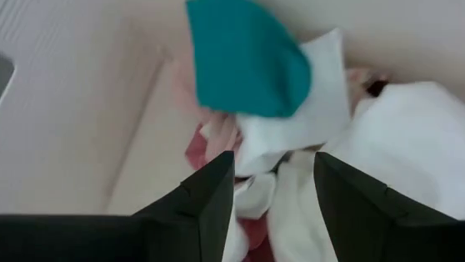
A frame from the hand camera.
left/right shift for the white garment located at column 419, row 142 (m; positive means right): 0.102
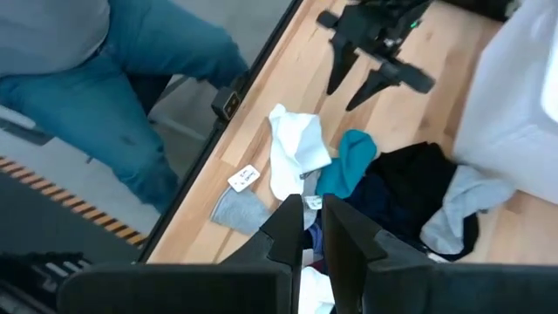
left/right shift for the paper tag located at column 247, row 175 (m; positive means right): -0.074
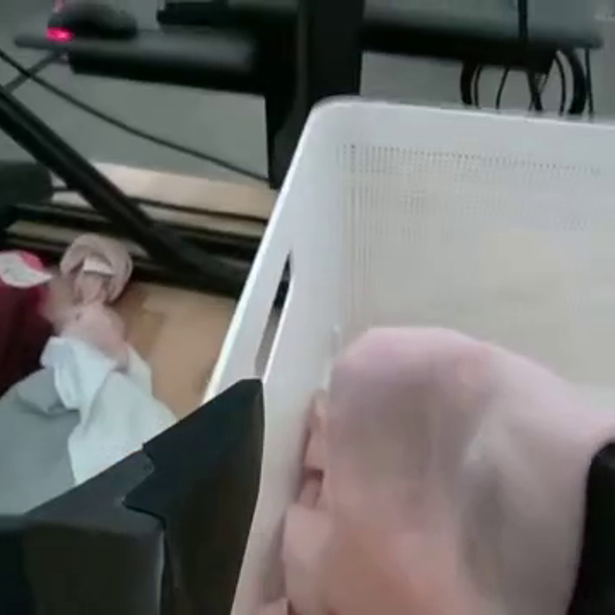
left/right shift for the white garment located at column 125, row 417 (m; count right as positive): -0.156
